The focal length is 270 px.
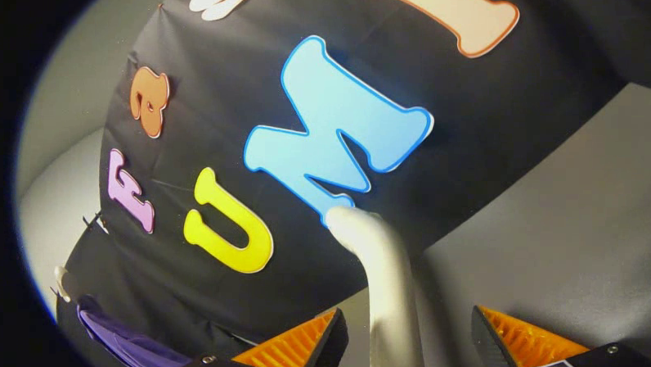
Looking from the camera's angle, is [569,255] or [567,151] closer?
[569,255]

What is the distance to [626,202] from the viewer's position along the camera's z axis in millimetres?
87

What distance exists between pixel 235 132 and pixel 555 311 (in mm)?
623

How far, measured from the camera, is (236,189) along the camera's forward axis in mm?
631

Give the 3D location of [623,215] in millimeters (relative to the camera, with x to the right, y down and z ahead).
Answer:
(181, 20, 86)

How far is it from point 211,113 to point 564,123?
0.745 metres

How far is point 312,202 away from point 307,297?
35.6 cm

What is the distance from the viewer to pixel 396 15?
1.239ft

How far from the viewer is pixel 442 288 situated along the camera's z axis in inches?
8.32

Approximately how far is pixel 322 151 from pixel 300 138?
0.177 feet

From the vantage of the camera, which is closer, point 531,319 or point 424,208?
point 531,319

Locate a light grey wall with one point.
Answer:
(64, 141)

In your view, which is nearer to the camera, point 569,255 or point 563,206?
point 569,255

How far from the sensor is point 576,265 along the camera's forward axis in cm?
10.4

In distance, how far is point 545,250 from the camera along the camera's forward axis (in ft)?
0.445

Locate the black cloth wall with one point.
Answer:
[527,81]

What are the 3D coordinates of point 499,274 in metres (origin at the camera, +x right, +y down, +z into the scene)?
(0.129, 0.081, 0.163)

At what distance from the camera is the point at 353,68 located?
0.438 m

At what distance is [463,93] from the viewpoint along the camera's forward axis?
0.395 metres
